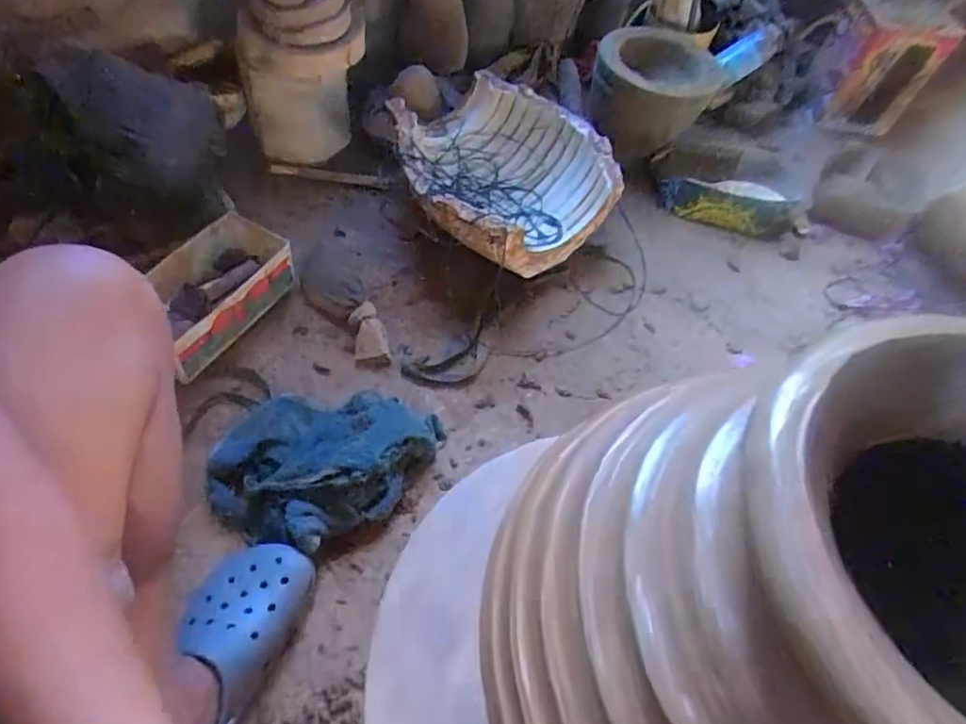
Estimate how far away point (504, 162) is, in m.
0.922
